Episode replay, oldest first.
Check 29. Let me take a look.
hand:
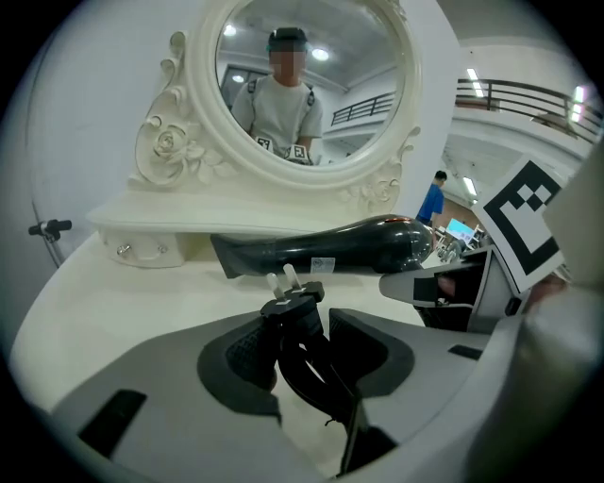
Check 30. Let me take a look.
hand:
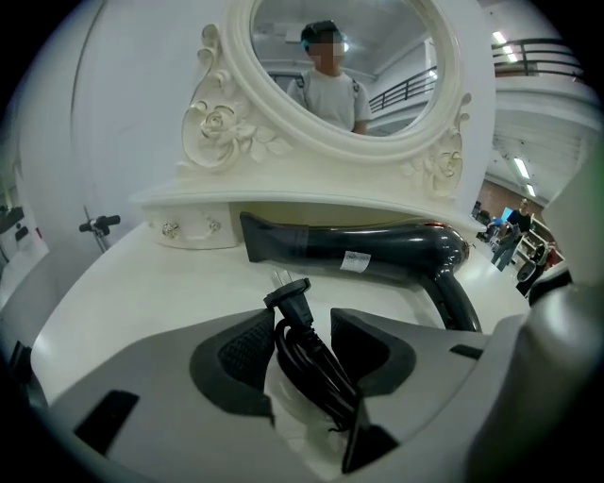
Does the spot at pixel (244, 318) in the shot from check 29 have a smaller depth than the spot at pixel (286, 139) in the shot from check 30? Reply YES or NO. YES
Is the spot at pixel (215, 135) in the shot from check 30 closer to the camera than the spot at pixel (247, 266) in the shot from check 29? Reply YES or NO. NO
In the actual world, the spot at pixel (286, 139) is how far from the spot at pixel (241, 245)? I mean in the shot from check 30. Around 19.9 cm
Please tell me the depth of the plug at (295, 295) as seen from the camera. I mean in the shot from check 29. Around 9.6 cm
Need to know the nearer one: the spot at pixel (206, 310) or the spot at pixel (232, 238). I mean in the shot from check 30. The spot at pixel (206, 310)
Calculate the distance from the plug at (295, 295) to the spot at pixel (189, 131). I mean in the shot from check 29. Around 30.6 cm
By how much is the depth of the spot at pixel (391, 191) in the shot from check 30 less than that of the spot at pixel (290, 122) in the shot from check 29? 36.2 cm
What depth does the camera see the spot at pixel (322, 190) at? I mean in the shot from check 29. Around 31.2 cm
